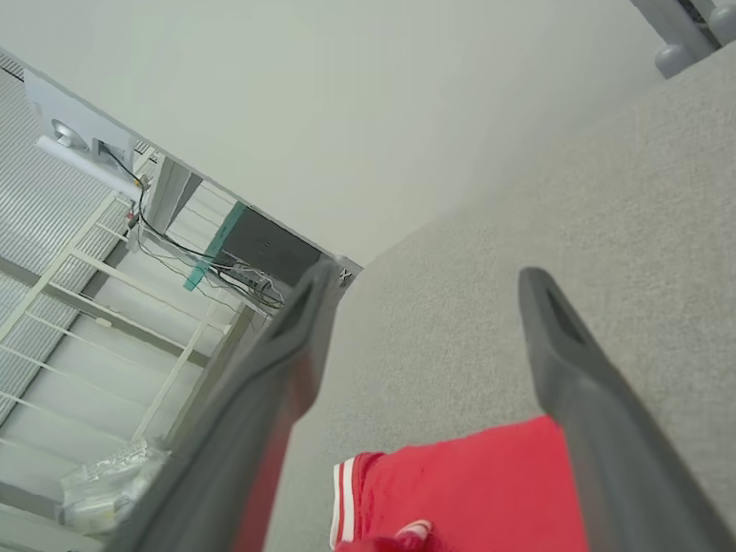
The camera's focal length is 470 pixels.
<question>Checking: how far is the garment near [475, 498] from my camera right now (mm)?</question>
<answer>238mm</answer>
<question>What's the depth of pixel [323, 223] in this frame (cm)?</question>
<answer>124.4cm</answer>
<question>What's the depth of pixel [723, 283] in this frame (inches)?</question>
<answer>7.4in</answer>
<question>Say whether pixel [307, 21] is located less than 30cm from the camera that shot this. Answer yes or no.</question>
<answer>no</answer>
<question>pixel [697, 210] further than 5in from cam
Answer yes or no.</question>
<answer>yes</answer>
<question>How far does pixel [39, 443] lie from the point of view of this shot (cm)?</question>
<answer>313.0cm</answer>
